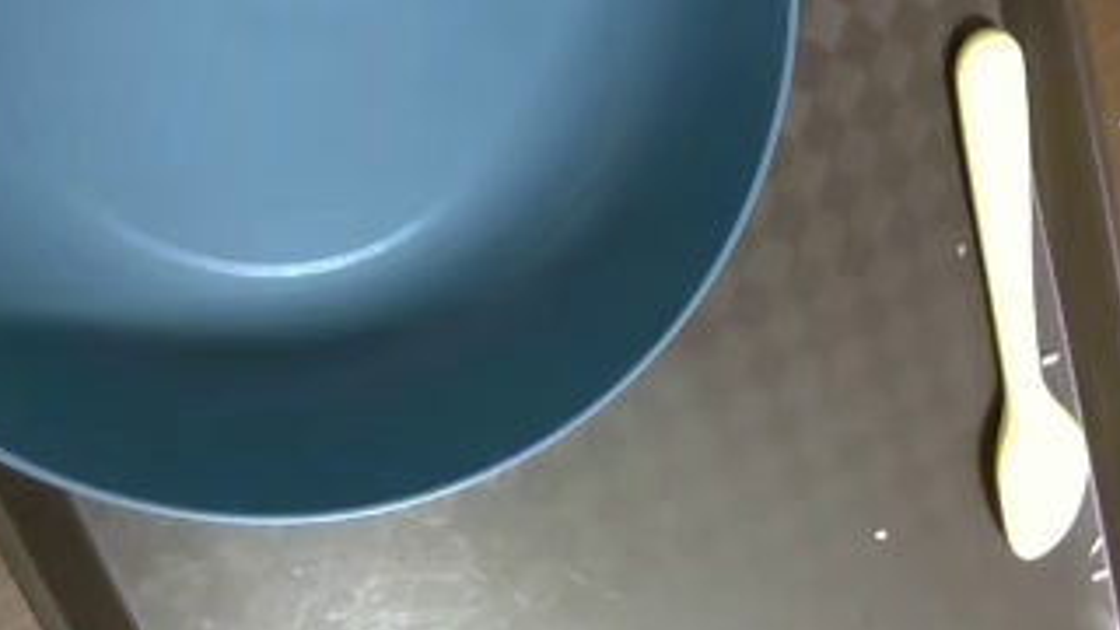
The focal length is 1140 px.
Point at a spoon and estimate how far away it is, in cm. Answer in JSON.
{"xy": [1041, 435], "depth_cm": 33.7}
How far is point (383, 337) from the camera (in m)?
0.261
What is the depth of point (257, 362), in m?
0.250
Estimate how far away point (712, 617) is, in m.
0.313
